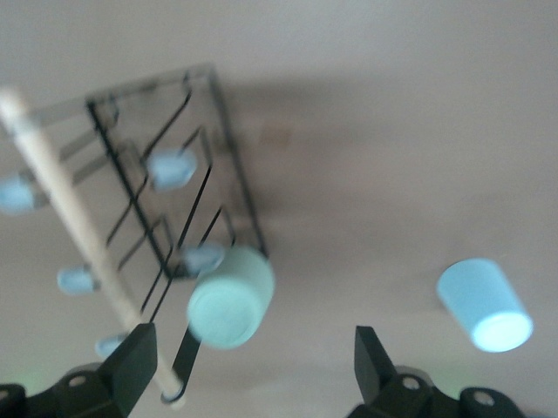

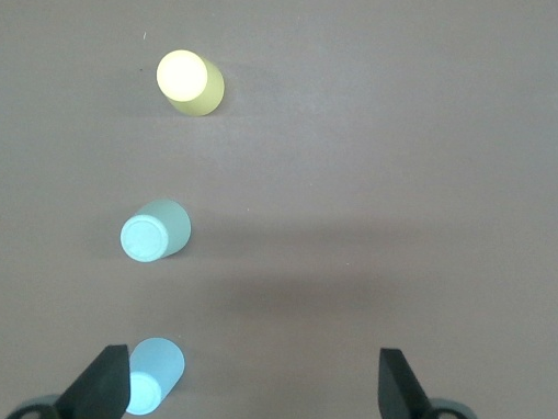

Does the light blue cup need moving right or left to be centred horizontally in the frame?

right

